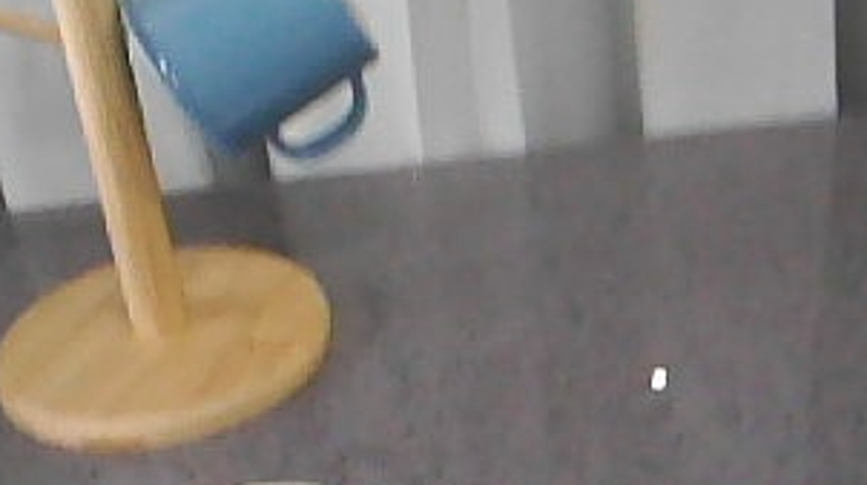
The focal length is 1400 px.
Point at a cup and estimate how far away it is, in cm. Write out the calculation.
Position in the image: (251, 35)
Edges: (182, 103), (342, 2)
Size in pixels = √((342 - 182)² + (103 - 2)²) = 189 px
Actual size ≈ 6.4 cm
Depth = focal length × actual size / size in pixels = 1400 × 6.4 / 189 = 47.4 cm
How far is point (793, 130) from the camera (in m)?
0.67
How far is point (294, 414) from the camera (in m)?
0.51
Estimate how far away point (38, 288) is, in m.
0.61
